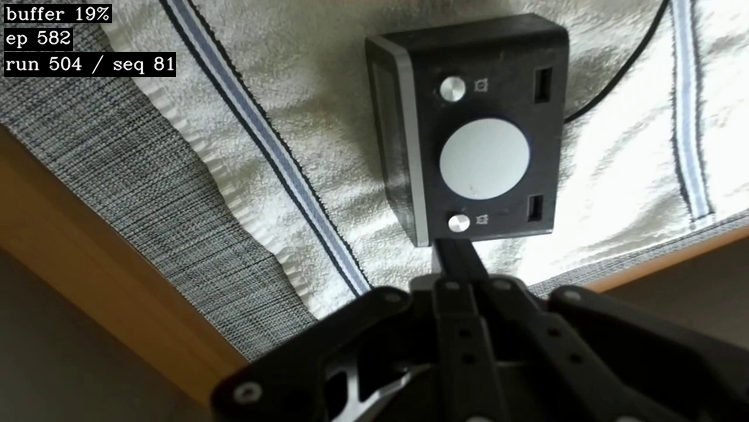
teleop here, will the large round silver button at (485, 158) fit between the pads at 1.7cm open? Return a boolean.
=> False
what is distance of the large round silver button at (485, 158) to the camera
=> 18.6cm.
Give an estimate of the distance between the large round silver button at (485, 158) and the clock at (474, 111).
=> 2.1cm.
